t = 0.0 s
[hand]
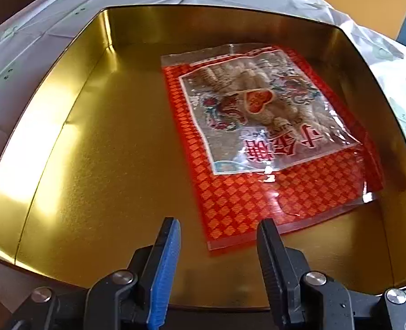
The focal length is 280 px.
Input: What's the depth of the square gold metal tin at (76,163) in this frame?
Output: Maybe 8.0in.
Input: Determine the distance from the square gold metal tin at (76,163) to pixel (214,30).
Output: ~7.8in
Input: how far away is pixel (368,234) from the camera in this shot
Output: Pixel (368,234) sits about 6.9in away.
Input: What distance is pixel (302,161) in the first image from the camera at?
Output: 7.4in.
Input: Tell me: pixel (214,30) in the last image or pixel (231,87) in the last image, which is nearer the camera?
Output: It looks like pixel (231,87) in the last image is nearer.
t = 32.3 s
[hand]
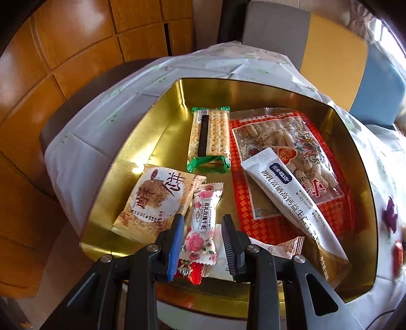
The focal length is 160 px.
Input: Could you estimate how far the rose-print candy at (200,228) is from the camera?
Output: About 5.0in.
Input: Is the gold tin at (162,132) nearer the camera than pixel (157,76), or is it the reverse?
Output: Looks like the gold tin at (162,132).
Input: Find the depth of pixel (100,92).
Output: I'd estimate 13.9in.
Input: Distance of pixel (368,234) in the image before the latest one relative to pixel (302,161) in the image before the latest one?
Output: 3.0in
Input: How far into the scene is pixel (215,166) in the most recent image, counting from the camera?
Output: It's about 7.0in away.
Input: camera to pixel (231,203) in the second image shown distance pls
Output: About 6.1in from the camera.
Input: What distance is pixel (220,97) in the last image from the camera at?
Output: Somewhere near 9.1in.
